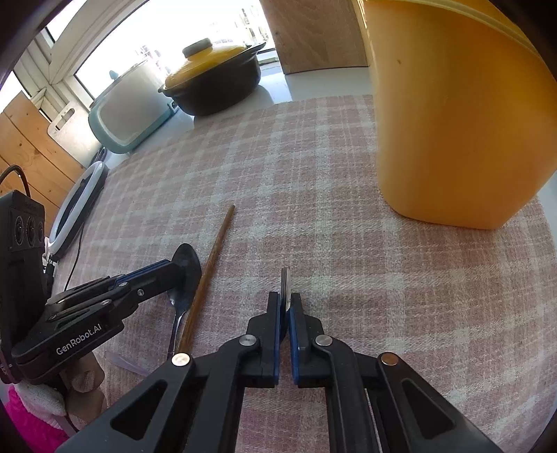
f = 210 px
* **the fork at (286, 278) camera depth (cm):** 13
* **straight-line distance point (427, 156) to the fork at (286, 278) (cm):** 11
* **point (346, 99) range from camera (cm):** 21
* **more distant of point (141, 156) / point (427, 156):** point (141, 156)
